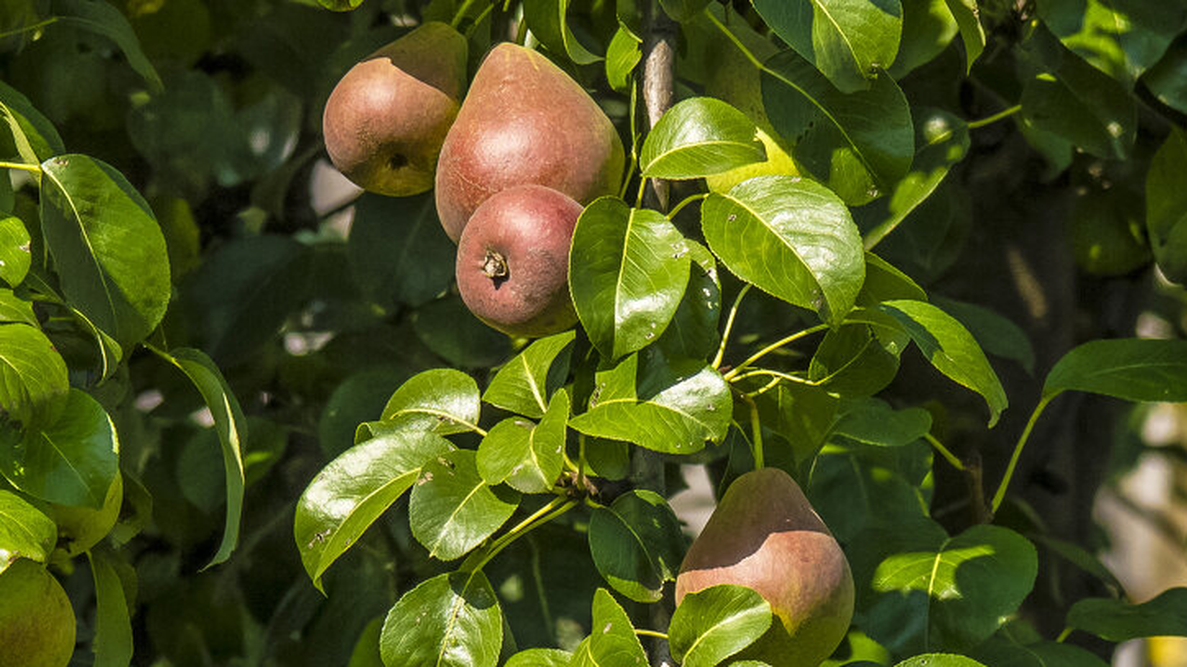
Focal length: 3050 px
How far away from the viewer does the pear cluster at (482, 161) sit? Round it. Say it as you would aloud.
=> one hundred one centimetres
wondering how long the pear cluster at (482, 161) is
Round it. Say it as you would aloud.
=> eleven centimetres
